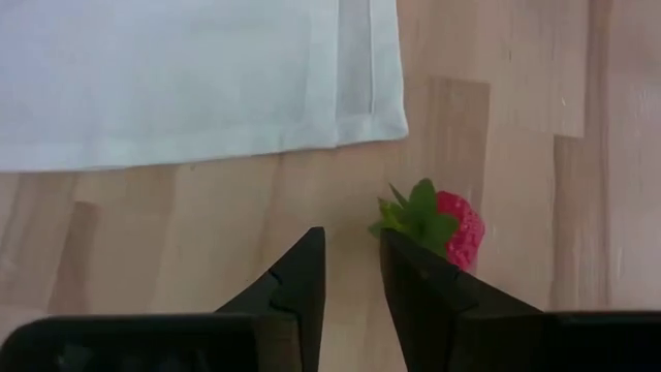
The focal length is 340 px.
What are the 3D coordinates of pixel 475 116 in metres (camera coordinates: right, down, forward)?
(0.067, -0.031, 0.152)

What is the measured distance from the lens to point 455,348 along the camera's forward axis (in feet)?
0.199

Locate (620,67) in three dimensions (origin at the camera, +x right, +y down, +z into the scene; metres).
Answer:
(0.136, -0.055, 0.155)

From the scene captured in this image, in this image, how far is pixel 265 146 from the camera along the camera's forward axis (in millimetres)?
149

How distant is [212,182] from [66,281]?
0.249ft

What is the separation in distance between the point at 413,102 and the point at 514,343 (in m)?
0.124

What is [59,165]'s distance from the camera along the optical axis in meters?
0.150

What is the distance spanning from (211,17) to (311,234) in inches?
4.64

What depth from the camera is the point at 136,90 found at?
152 millimetres

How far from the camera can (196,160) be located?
0.150 m

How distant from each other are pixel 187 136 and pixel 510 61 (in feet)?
0.501

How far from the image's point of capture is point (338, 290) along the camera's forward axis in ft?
0.468

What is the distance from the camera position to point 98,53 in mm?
153

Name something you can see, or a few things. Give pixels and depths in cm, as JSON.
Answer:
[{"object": "white cloth", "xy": [186, 76], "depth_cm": 15.2}, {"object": "strawberry", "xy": [452, 229], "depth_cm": 13.7}]

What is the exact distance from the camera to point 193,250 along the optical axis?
0.477 feet
